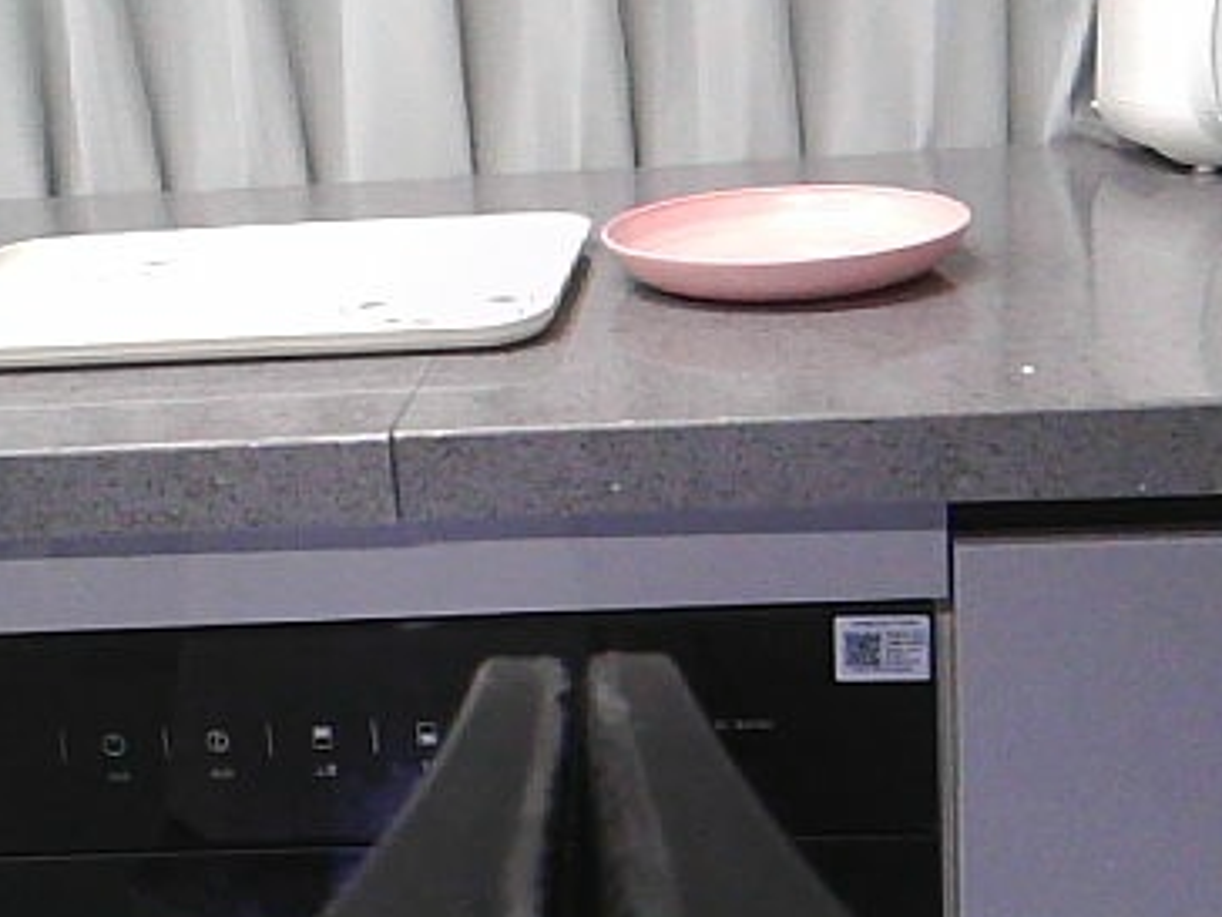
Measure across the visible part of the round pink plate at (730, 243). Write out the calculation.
Physical size ≈ 19.6 cm
Edges: (605, 243), (955, 243)
Apparent size = 955 − 605 = 350 px
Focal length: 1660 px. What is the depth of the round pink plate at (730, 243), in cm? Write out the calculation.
Depth = focal length × physical size ÷ apparent size = 1660 × 19.6 ÷ 350 = 93.0 cm
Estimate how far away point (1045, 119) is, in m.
1.269
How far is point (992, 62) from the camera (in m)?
1.263
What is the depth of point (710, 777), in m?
0.097
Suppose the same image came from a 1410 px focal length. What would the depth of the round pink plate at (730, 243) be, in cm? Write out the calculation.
Depth = focal length × physical size ÷ apparent size = 1410 × 19.6 ÷ 350 = 79.0 cm
